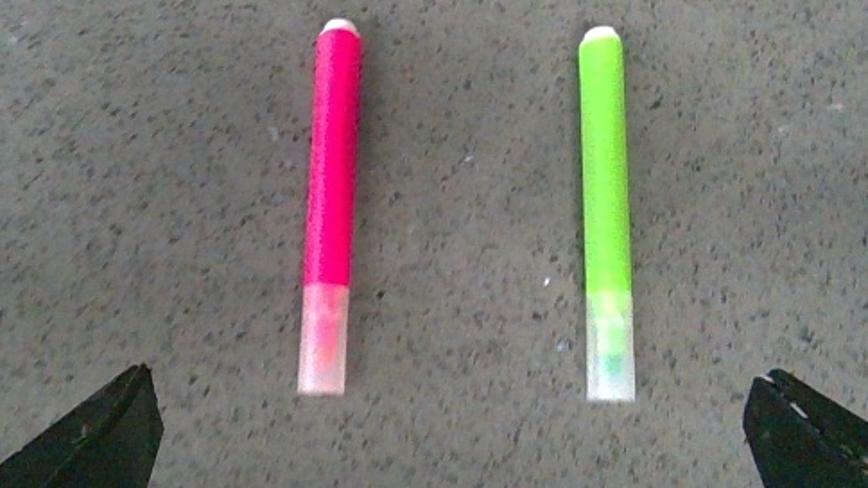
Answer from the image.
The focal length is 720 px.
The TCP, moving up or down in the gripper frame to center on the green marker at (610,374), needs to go 8.5 centimeters down.
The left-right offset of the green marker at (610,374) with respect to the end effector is 6.5 centimeters right.
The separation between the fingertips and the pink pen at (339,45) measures 17.2 centimeters.
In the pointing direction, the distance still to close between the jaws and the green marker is 10.0 centimeters.
